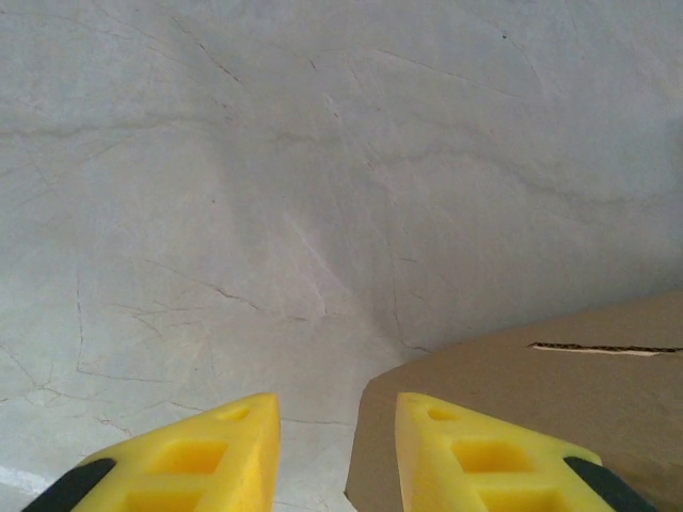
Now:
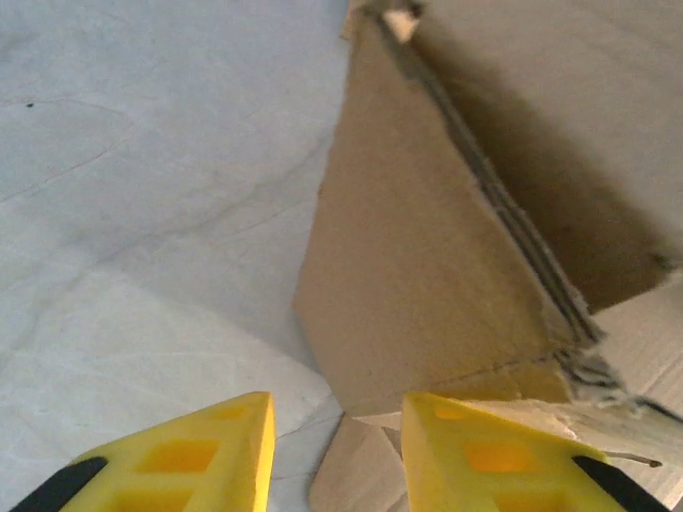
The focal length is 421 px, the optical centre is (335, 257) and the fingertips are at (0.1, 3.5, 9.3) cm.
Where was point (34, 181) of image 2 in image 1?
[477, 79]
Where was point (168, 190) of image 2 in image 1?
[530, 148]
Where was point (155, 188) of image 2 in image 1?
[525, 141]
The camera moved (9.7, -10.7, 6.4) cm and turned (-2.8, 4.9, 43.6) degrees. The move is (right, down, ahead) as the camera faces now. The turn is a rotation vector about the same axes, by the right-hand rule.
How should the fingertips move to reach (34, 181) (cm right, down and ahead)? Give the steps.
Match in image 1: (477, 79)
Lens distortion: small
Corrected for the turn = (477, 79) rotated by (2.8, -4.9, -43.6) degrees = (274, 21)
Shift in x = 274 − 34 = 240 px
Pixels from centre = 274 − 335 = -61 px
Depth = (focal length × move right − pixels from centre × move ahead) ÷ shift = (421 × 9.7 − (-61) × 6.4) ÷ 240 = (4083.7 − (-390.4)) ÷ 240 = 4474.1 ÷ 240 = 18.6 cm
Right of the camera ≈ -13.5 cm
Down from the camera ≈ -3.4 cm
From the fingertips = (right, down, depth) − fingertips = (-13.5, -3.4, 18.6) − (0.1, 3.5, 9.3) = (-13.6, -6.9, 9.3) cm
Between the fingers? no
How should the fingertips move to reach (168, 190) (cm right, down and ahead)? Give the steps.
Match in image 1: (530, 148)
Lens distortion: small
Corrected for the turn = (530, 148) rotated by (2.8, -4.9, -43.6) degrees = (361, 39)
Shift in x = 361 − 168 = 193 px
Pixels from centre = 361 − 335 = 26 px
Depth = (focal length × move right − pixels from centre × move ahead) ÷ shift = (421 × 9.7 − 26 × 6.4) ÷ 193 = (4083.7 − 166.4) ÷ 193 = 3917.3 ÷ 193 = 20.3 cm
Right of the camera = (x − centre x) × depth ÷ focal length = (168 − 335) × 20.3 ÷ 421 = -8.1 cm
Down from the camera = (y − centre y) × depth ÷ focal length = (190 − 257) × 20.3 ÷ 421 = -3.2 cm
From the fingertips = (right, down, depth) − fingertips = (-8.1, -3.2, 20.3) − (0.1, 3.5, 9.3) = (-8.2, -6.7, 11.0) cm
Between the fingers? no
